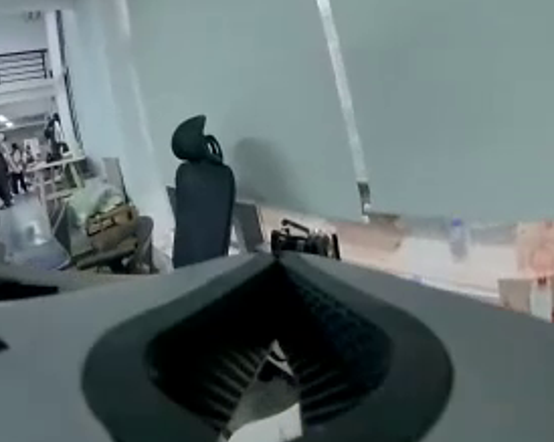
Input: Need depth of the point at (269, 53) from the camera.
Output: About 92 cm
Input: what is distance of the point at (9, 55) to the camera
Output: About 396 cm
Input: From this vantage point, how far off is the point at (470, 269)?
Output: About 101 cm
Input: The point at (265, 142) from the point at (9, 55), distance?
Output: About 614 cm
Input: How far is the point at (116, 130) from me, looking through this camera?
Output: About 214 cm
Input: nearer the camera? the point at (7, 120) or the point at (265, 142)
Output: The point at (265, 142)
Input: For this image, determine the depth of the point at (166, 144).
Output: About 189 cm
